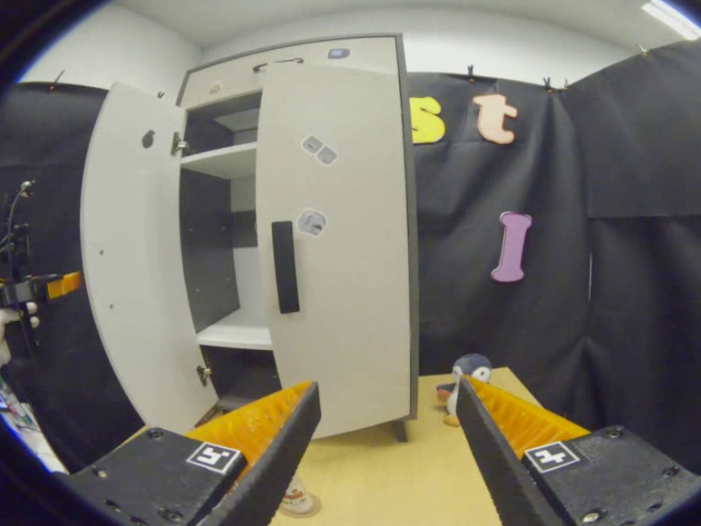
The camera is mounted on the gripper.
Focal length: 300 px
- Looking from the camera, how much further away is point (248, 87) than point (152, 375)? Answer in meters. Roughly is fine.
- ~0.09 m
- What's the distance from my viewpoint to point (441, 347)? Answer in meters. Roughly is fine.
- ~1.07 m
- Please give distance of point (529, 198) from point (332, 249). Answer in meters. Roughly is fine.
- ~0.89 m
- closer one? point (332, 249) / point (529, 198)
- point (332, 249)
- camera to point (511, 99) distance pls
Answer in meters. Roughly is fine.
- ~0.89 m
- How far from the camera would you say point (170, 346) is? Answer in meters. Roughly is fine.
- ~0.47 m
